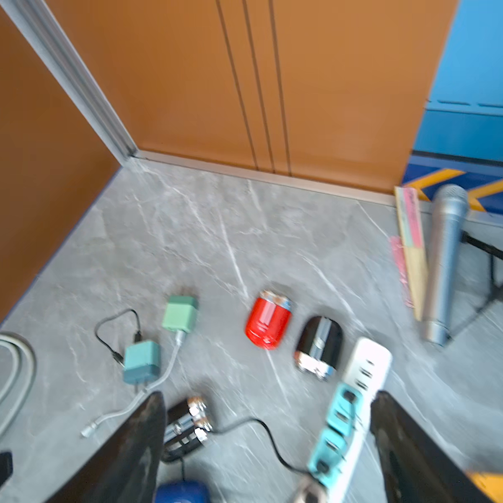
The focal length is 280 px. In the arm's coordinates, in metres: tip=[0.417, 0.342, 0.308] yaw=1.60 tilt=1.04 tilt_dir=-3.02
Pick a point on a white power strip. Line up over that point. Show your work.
White power strip: at (371, 359)
Spot straight below the gripper: (309, 431)
Gap right in the image ~ 0.081 m
Gap up in the image ~ 0.070 m
Image right, in the arm's axes = (cos(yaw), sin(yaw)) = (cos(1.60), sin(1.60)) = (-0.029, 1.000)
Image up, in the arm's axes = (-sin(yaw), cos(yaw)) = (-1.000, -0.029)
Move = gap right * image right + gap up * image up = 0.081 * (-0.029, 1.000) + 0.070 * (-1.000, -0.029) = (-0.072, 0.079) m
Target = tip + move = (0.417, 0.342) + (-0.072, 0.079) = (0.345, 0.421) m
Length of the move = sqrt((-0.072)**2 + 0.079**2) = 0.107 m
Lined up before the move (within 0.02 m)? 0.107 >= 0.02, so no
